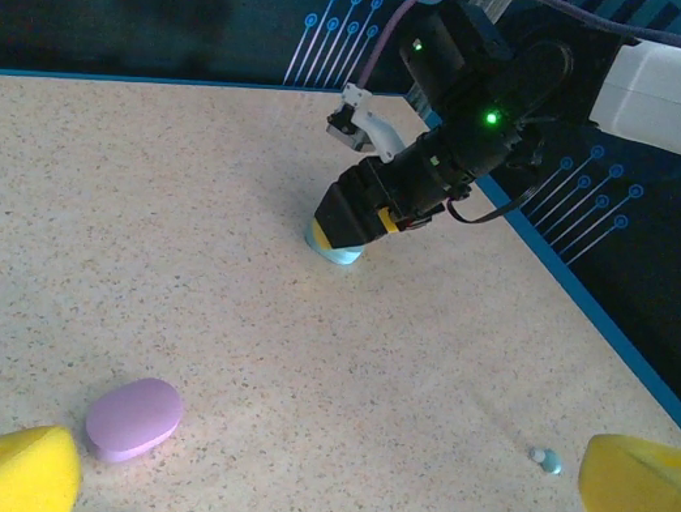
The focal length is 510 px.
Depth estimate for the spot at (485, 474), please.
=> About 431mm.
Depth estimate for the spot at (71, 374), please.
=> About 323mm.
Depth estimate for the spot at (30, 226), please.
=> About 376mm.
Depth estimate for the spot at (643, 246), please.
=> About 673mm.
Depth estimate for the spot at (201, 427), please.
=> About 342mm.
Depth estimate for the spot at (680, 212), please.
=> About 638mm.
